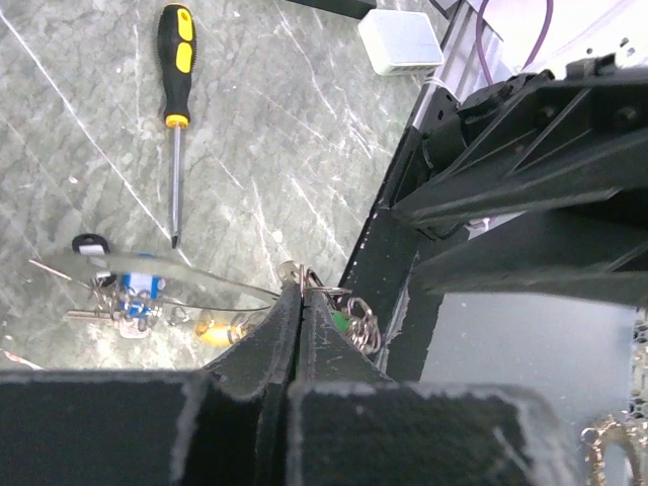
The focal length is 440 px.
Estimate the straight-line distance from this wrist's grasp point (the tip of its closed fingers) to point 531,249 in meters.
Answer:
0.08

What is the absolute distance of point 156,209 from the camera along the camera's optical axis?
332 mm

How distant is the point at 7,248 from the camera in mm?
276

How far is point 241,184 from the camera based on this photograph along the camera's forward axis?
37.5 cm

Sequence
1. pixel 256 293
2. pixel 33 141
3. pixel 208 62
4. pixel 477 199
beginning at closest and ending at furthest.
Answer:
pixel 477 199 < pixel 33 141 < pixel 256 293 < pixel 208 62

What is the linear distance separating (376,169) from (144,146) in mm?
232

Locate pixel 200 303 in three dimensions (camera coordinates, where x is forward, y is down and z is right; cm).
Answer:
(33.4, 4.6, -9.4)

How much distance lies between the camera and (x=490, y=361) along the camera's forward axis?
1.593 ft

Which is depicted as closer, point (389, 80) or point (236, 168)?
point (236, 168)

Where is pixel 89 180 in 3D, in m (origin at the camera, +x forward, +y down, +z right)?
(0.312, -0.045, -0.168)

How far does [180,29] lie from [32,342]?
0.830 ft

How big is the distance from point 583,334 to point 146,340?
572mm

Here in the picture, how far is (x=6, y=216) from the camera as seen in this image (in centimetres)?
28.0

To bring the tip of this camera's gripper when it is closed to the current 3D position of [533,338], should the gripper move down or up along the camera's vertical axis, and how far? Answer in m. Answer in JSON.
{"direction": "down", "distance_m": 0.100}

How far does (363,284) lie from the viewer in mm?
417

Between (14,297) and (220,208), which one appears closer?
(14,297)

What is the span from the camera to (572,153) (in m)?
0.15

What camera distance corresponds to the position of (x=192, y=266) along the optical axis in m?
0.34

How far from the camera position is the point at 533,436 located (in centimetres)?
3.1

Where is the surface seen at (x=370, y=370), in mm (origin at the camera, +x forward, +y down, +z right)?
(81, 23, 9)

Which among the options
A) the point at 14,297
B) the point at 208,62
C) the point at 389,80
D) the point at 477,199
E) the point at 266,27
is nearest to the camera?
the point at 477,199

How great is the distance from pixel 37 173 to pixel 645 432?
801mm

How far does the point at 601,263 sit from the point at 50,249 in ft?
1.02

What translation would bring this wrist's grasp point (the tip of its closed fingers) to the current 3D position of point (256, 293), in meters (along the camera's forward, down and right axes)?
(0.210, 0.023, -0.049)

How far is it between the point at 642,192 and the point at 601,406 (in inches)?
21.96

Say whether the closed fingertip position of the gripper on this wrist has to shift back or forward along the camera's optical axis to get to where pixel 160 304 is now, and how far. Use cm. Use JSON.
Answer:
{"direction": "forward", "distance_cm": 16.9}

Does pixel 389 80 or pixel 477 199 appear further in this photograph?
pixel 389 80
